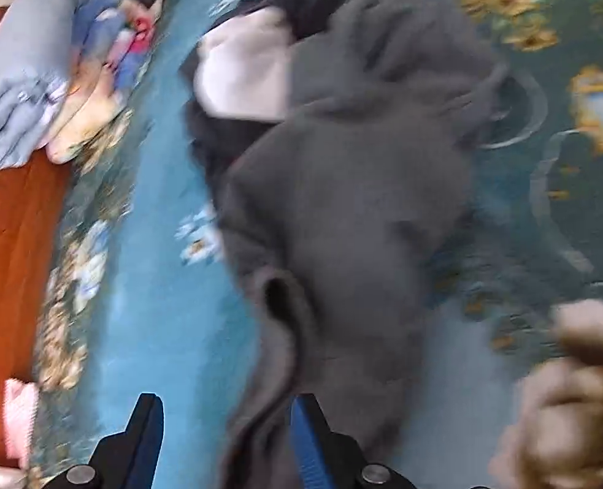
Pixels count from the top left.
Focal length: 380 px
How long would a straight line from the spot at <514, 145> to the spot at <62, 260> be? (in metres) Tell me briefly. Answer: Straight line: 1.010 meters.
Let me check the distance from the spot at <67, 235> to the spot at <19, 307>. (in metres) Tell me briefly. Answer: Just about 0.264 meters.
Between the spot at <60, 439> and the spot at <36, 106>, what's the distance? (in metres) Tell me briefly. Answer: It's about 0.809 meters.
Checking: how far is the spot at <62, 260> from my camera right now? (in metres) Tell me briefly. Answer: The depth is 0.859 meters.
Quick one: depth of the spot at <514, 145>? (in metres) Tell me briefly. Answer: Maybe 0.233 meters.
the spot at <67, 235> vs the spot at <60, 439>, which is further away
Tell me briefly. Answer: My answer is the spot at <67, 235>.
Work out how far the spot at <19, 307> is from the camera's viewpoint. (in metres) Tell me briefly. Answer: Roughly 0.844 meters from the viewpoint.
